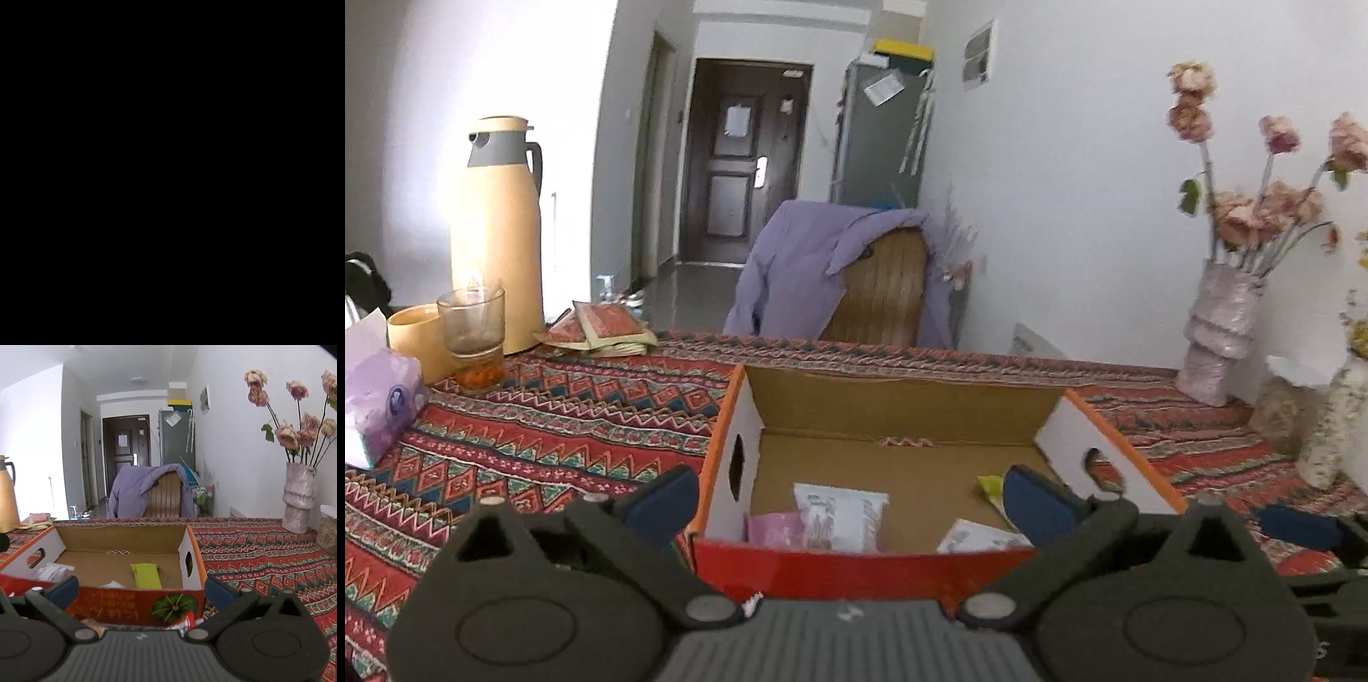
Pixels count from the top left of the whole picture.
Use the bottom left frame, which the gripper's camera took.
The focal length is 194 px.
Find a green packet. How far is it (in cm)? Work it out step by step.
Position in the image: (146, 576)
Endpoints: (135, 579), (158, 574)
Apparent size = √((158 − 135)² + (579 − 574)²) = 24 px
Actual size ≈ 4.1 cm
Distance = focal length × actual size ÷ apparent size = 194 × 4.1 ÷ 24 = 33.1 cm
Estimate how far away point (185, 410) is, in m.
2.61
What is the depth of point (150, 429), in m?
4.19
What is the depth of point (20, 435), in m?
2.34
